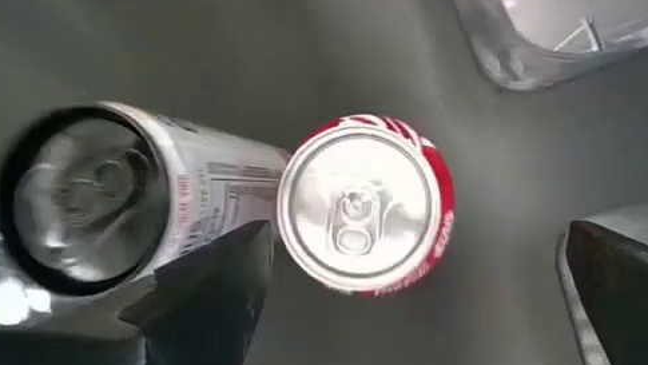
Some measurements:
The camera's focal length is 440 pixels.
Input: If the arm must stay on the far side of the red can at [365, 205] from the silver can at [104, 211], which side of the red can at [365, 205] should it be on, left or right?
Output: Right.
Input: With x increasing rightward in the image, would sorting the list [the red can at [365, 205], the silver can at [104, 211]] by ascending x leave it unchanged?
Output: No.
